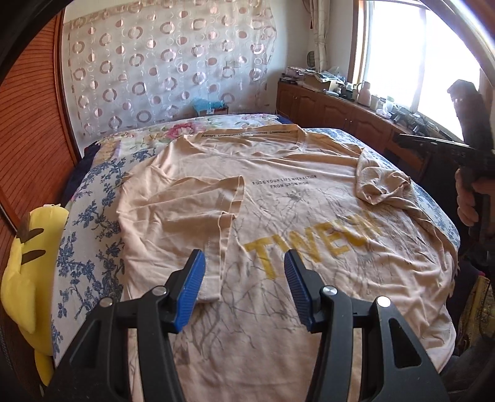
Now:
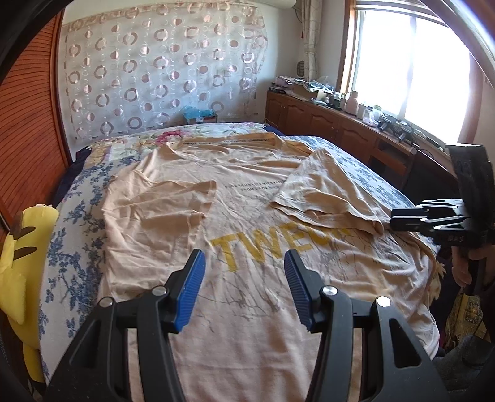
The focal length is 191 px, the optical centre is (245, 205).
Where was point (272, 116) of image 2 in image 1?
[284, 107]
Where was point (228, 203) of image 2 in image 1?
[259, 201]
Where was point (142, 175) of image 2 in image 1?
[160, 171]
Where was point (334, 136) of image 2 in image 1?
[348, 127]
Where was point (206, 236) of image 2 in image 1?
[239, 240]
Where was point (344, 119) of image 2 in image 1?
[357, 111]
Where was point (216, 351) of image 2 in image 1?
[258, 368]
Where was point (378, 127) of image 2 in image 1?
[392, 119]
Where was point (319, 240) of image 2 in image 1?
[355, 241]
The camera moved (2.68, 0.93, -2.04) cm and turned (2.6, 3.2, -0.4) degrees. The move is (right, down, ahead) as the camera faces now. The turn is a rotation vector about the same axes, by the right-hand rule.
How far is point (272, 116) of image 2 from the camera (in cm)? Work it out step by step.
Match in image 1: (284, 107)
Lens distortion: too large to triangulate
Depth ~ 213.5 cm
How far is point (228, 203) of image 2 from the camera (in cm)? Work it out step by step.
Match in image 1: (259, 201)
Lens distortion: small
Without the rotation = (259, 201) rotated by (-2.6, -3.2, 0.4) degrees = (248, 210)
Shift in x = 248 - 228 = 20 px
Pixels from centre = 248 - 245 = 3 px
Depth = (focal length * move right - pixels from centre * move ahead) / shift = (191 * 2.68 - 3 * (-2.04)) / 20 = (511.88 - (-6.12)) / 20 = 518 / 20 = 25.9 cm
